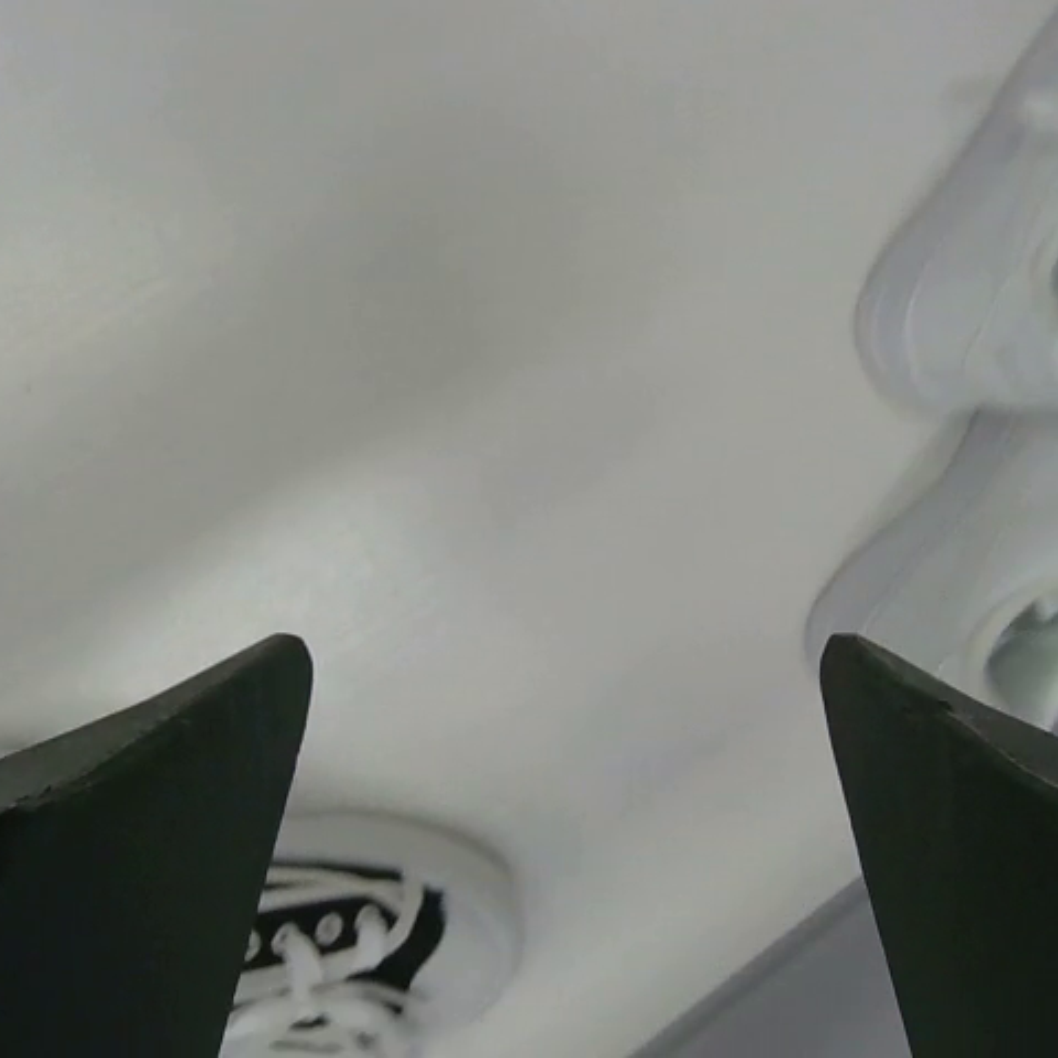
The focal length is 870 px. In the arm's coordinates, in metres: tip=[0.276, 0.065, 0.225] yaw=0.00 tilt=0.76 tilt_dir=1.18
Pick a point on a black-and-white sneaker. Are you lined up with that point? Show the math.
Black-and-white sneaker: pixel (389, 935)
Spot straight below the gripper: (392, 493)
Gap right in the picture: about -0.015 m
Gap up in the picture: about -0.155 m
Picture right, in the arm's axes = (cos(yaw), sin(yaw)) = (cos(0.00), sin(0.00)) = (1.000, 0.000)
Picture up, in the arm's axes = (-sin(yaw), cos(yaw)) = (0.000, 1.000)
Move = gap right * picture right + gap up * picture up = -0.015 * (1.000, 0.000) + (-0.155) * (0.000, 1.000) = (-0.015, -0.155) m
New position = tip + move = (0.276, 0.065) + (-0.015, -0.155) = (0.261, -0.090) m
Distance to move = sqrt((-0.015)^2 + (-0.155)^2) = 0.156 m
Lined up (within 0.02 m)? 0.156 >= 0.02, so no
